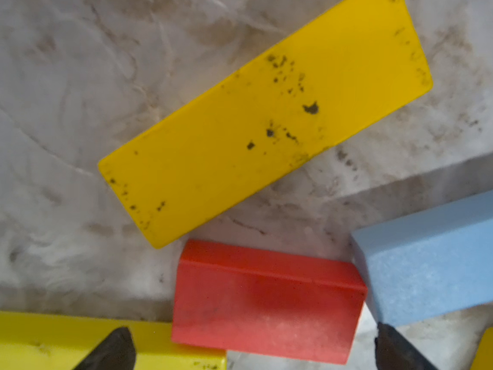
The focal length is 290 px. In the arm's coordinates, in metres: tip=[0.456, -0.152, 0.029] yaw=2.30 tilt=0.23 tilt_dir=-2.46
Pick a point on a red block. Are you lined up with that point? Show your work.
Red block: pixel (266, 302)
Going straight down, the gripper lands at: (253, 334)
Offset right in the image ≈ 0.004 m
Offset up in the image ≈ 0.012 m
Image right, in the arm's axes = (cos(yaw), sin(yaw)) = (cos(2.30), sin(2.30)) = (-0.666, 0.746)
Image up, in the arm's axes = (-sin(yaw), cos(yaw)) = (-0.746, -0.666)
Move = offset right × image right + offset up × image up = 0.004 × (-0.666, 0.746) + 0.012 × (-0.746, -0.666) = (-0.012, -0.005) m
Goal = tip + move = (0.456, -0.152) + (-0.012, -0.005) = (0.444, -0.157) m
Length of the move = √((-0.012)² + (-0.005)²) = 0.013 m
Lined up (within 0.02 m)? 0.013 < 0.02, so yes
